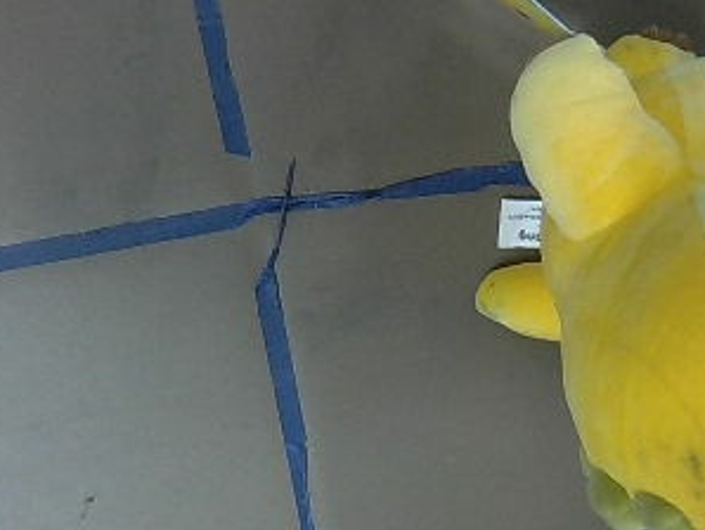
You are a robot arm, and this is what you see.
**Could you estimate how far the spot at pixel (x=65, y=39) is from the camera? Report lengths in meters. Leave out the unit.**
0.456

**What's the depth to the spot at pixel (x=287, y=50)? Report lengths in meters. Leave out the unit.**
0.458

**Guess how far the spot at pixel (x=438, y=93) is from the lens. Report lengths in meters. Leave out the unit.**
0.462

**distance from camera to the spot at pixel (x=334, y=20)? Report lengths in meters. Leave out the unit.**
0.458

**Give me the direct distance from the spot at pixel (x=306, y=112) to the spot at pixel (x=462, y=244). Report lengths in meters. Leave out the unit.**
0.085

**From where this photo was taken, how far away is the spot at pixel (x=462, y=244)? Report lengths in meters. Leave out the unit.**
0.470

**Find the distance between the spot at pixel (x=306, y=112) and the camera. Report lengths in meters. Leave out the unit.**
0.461

